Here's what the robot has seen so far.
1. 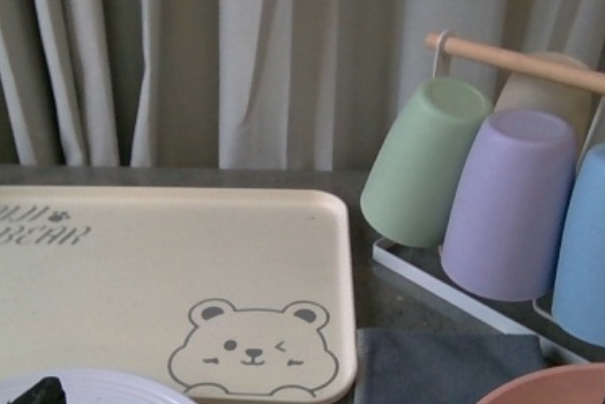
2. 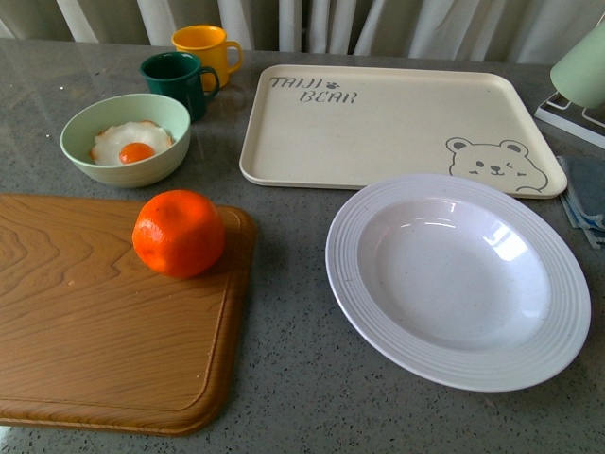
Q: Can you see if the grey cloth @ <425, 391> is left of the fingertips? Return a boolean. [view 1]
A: false
